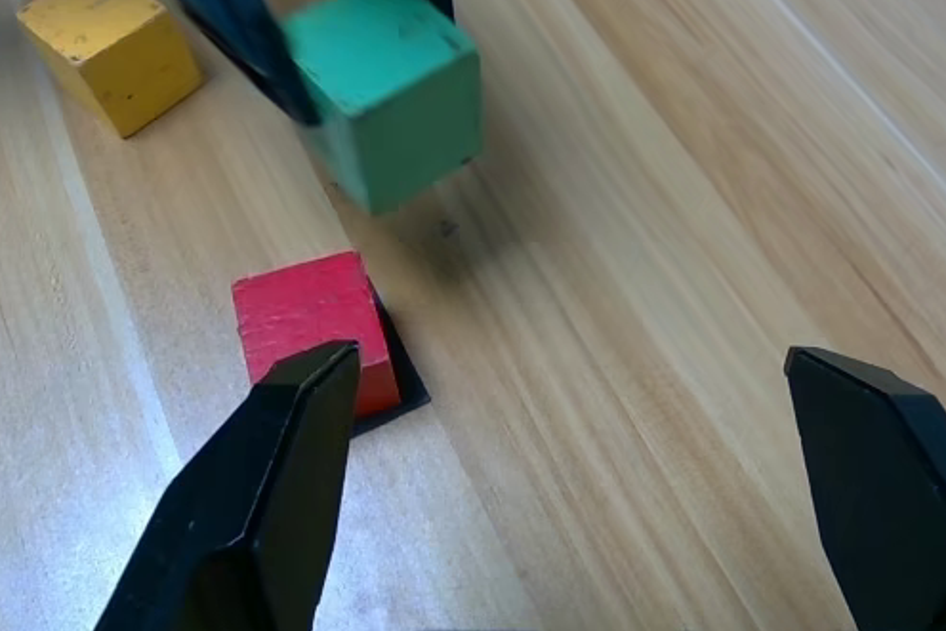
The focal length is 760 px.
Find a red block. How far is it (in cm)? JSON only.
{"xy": [294, 309], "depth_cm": 21.8}
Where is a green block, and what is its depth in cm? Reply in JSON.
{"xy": [388, 65], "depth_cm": 18.3}
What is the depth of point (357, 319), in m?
0.217
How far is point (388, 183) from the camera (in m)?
0.199
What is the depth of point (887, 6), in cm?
35.3
